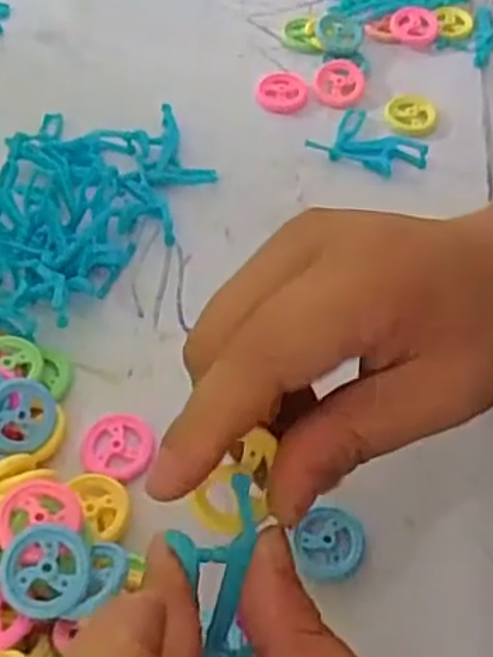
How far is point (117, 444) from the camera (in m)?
0.330
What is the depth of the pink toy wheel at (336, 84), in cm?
46.6
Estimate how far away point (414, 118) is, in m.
0.452
